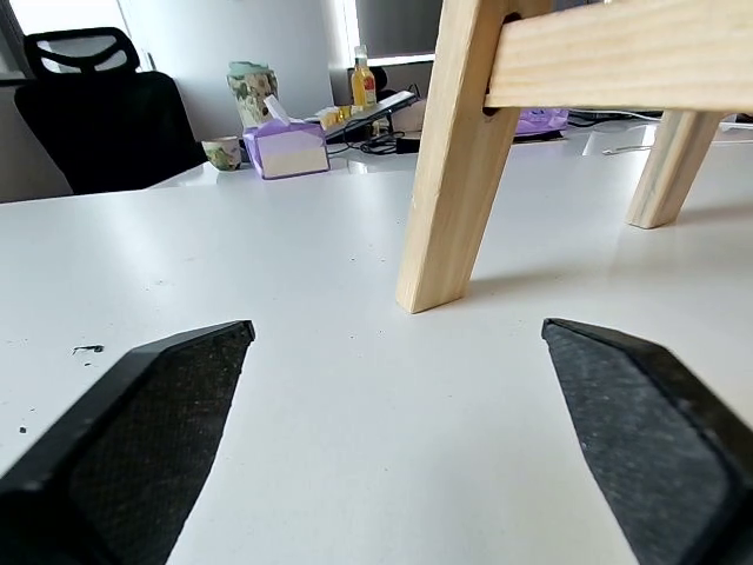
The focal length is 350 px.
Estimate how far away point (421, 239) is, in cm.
17.5
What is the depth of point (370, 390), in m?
0.151
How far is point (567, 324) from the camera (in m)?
0.089
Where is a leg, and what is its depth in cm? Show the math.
Position in the image: (686, 132)
Edges: (650, 156), (695, 176)
Span in pixels = √((695 - 650)² + (176 - 156)²) = 49 px
True span ≈ 3.5 cm
Depth = focal length · true span / span in pixels = 350 · 3.5 / 49 = 25.0 cm
